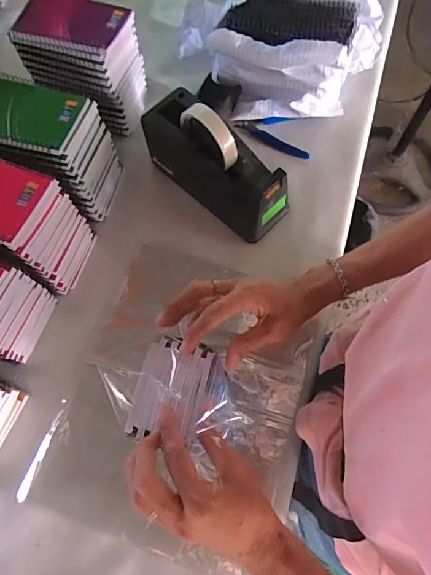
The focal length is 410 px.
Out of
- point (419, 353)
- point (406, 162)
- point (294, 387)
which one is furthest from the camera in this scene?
point (406, 162)

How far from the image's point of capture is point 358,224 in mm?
1056

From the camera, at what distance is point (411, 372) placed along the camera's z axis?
263 millimetres

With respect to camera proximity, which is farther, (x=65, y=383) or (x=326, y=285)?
(x=65, y=383)

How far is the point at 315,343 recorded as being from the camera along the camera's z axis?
499 millimetres

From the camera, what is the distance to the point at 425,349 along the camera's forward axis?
9.93 inches

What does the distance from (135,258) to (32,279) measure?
0.131 meters

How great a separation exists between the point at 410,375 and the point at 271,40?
0.462 meters

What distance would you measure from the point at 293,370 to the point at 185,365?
0.175m

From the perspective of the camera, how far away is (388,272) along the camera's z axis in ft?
1.297

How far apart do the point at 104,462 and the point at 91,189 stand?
325 millimetres

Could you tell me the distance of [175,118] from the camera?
52.2 centimetres

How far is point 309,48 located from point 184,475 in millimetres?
498

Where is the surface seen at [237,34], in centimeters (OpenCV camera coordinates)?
(2.9, -32.2, 52.9)

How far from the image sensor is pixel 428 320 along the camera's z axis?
0.252 m

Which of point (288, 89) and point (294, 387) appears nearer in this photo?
point (294, 387)

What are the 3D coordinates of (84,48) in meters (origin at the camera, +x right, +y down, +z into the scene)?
(-0.153, -0.279, 0.492)

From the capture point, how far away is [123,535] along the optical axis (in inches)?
17.04

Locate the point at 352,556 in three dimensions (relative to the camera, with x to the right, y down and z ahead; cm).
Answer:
(12.8, 25.1, 37.4)

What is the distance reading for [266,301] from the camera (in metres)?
0.387

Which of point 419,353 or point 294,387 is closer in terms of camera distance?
point 419,353

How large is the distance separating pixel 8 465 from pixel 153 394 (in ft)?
0.745

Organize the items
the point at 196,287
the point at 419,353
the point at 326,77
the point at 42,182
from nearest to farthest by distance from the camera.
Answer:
the point at 419,353
the point at 196,287
the point at 42,182
the point at 326,77
